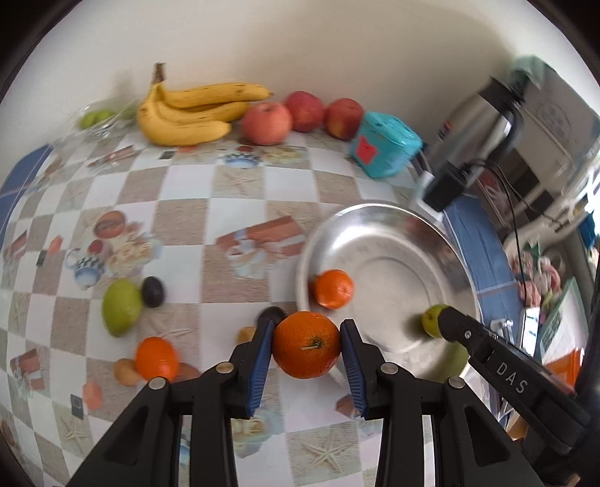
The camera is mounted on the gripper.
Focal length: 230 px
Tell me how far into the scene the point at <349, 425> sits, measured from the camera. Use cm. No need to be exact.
Close to 17 cm.

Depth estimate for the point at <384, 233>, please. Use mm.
Estimated at 277 mm.

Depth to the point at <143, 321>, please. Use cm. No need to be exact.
Maybe 17 cm.

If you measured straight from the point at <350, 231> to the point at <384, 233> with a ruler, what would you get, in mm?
Somewhere around 52 mm.

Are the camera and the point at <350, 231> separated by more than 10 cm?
Yep.

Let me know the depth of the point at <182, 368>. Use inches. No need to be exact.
Around 6 in.

